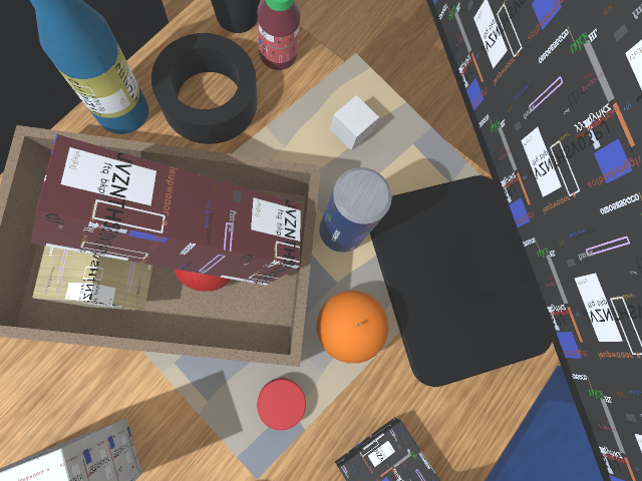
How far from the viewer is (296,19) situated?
0.52 metres

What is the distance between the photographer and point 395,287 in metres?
0.53

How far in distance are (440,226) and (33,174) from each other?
44.2 centimetres

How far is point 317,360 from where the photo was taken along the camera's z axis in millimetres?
513

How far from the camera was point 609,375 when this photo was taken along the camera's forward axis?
332 millimetres

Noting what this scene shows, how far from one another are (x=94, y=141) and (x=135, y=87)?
0.08 m

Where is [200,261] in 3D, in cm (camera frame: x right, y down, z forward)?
(-10.6, 1.8, 41.6)

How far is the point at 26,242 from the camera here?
486mm

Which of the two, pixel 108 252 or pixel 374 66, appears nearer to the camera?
pixel 108 252

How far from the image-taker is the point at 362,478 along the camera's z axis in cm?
46.5

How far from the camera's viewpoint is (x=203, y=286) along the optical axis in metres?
0.47

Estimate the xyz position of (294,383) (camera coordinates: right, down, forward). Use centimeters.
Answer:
(-2.7, 14.7, 48.5)

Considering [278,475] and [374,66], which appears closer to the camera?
[278,475]

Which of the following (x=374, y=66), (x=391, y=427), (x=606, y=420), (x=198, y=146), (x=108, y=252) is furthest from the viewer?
(x=374, y=66)

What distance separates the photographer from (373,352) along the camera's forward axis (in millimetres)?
468

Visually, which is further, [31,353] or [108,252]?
[31,353]

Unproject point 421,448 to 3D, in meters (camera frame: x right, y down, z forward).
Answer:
(0.107, 0.222, 0.504)

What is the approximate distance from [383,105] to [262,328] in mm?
310

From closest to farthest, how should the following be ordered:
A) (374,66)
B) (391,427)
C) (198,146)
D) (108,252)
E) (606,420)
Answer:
(606,420) → (108,252) → (391,427) → (198,146) → (374,66)

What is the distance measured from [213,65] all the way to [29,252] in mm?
291

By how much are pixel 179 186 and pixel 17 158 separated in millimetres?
189

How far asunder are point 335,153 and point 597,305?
0.33 m

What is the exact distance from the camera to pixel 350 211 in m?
0.41
